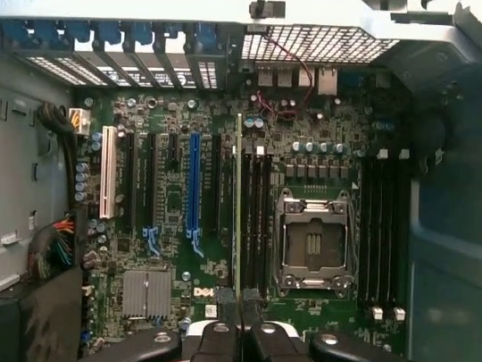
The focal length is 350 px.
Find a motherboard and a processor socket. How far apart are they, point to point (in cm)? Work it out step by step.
Motherboard: at (260, 187), depth ≈ 33.5 cm
Processor socket: at (311, 254), depth ≈ 33.3 cm
Difference across the image ≈ 8.0 cm
Depth difference = 33.5 - 33.3 = 0.2 cm
Straight-line distance = √(difference across the image² + depth difference²) = √(8.0² + 0.2²) = 8.0 cm
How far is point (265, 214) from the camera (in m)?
0.335
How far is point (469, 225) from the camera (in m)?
0.258
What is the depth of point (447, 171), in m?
0.286
